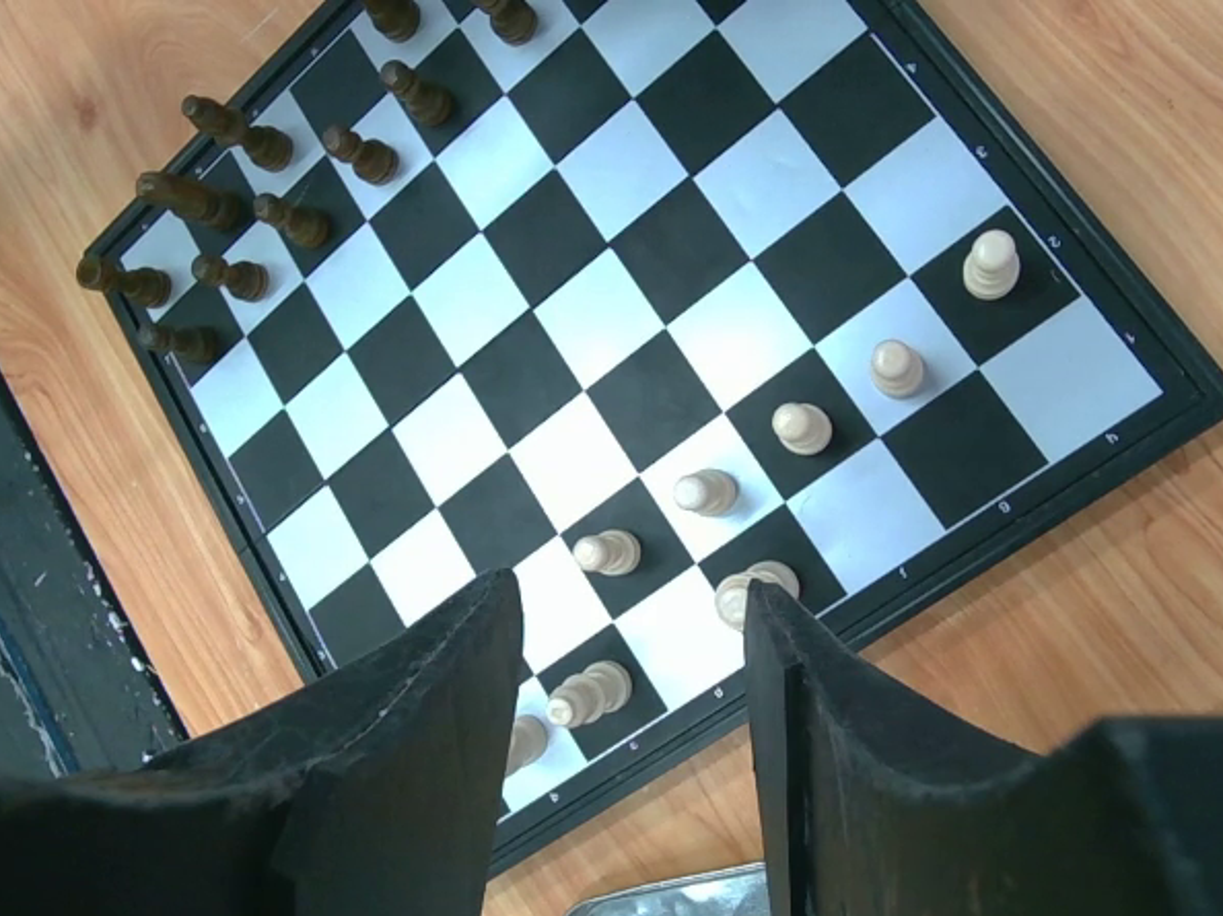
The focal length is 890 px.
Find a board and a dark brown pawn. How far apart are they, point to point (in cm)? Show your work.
Board: at (694, 204), depth ≈ 29.4 cm
Dark brown pawn: at (427, 101), depth ≈ 31.9 cm
Offset in the image plane ≈ 10.6 cm
Depth offset = 31.9 - 29.4 = 2.5 cm
Distance = √(offset in the image plane² + depth offset²) = √(10.6² + 2.5²) = 10.9 cm
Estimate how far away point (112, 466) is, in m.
0.40
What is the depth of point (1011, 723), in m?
0.28
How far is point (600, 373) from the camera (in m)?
0.30
